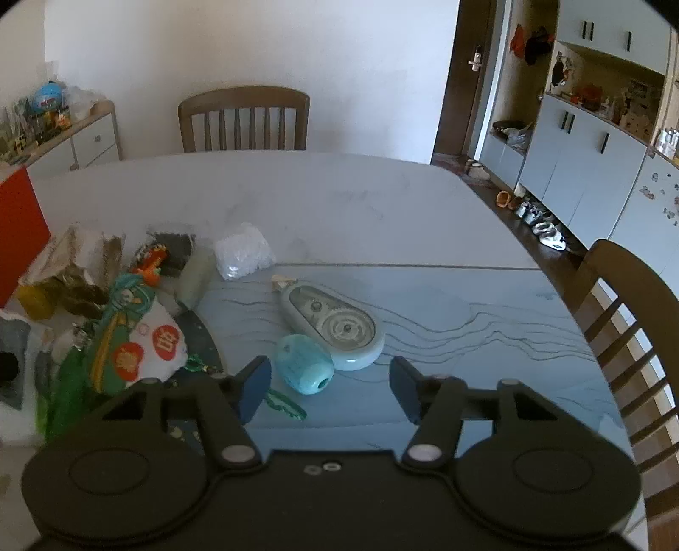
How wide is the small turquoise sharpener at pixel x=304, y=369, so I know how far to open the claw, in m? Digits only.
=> 0.039
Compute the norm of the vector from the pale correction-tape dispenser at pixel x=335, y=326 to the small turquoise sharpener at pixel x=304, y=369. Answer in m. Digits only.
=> 0.043
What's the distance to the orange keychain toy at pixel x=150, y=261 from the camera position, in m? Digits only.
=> 0.232
